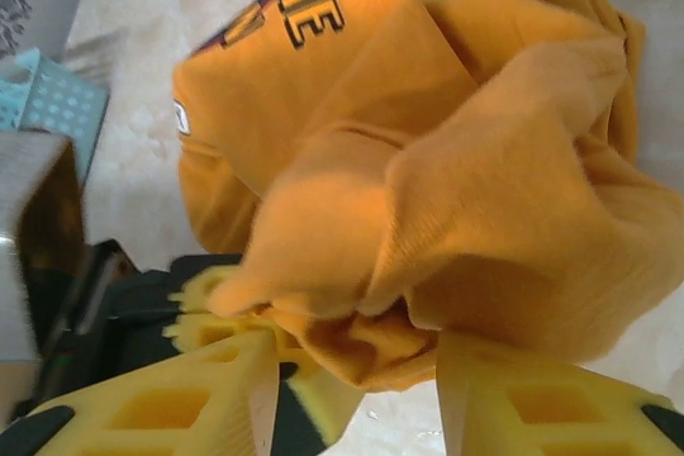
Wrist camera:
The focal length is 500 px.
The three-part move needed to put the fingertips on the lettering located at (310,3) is 0.020 m left, 0.041 m up and 0.168 m forward.
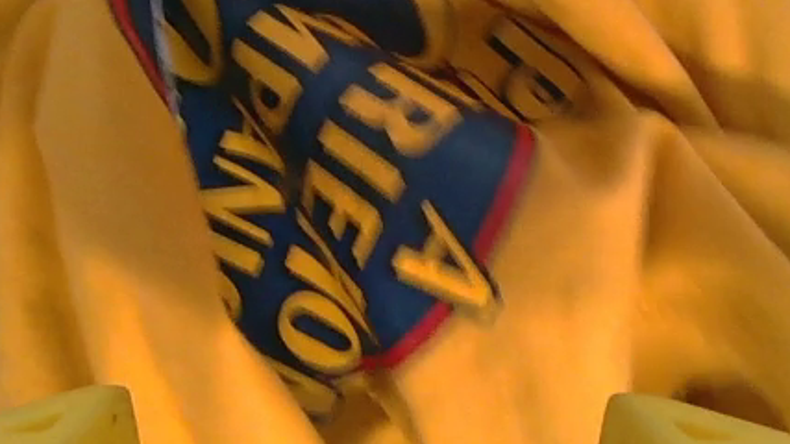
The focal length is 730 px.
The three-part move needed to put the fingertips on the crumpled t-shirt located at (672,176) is 0.064 m right, 0.002 m up and 0.067 m forward.
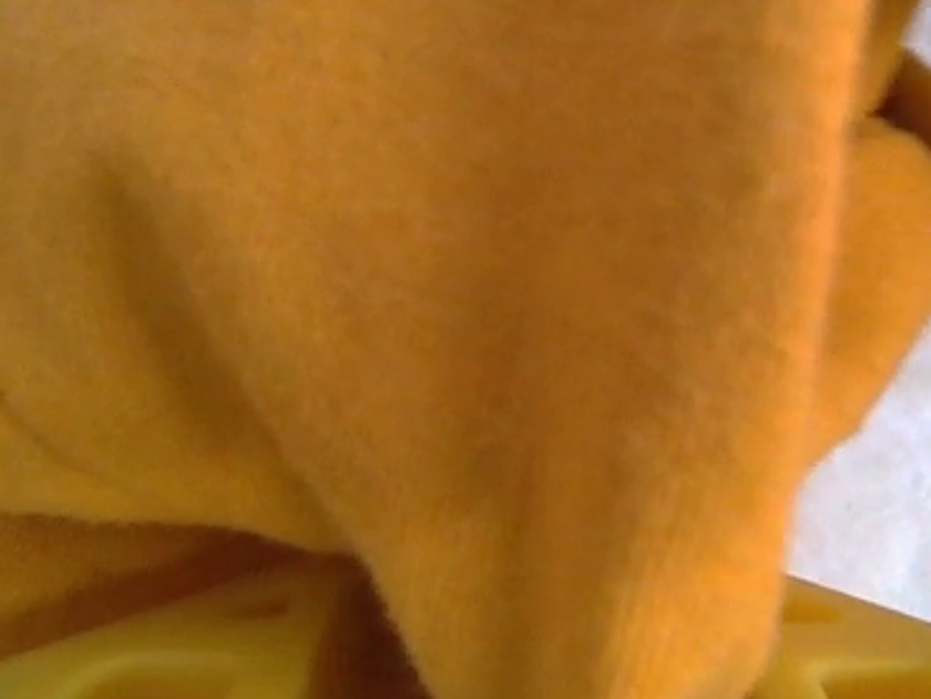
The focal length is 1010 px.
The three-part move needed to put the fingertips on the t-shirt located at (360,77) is 0.010 m left, 0.054 m up and 0.012 m back.
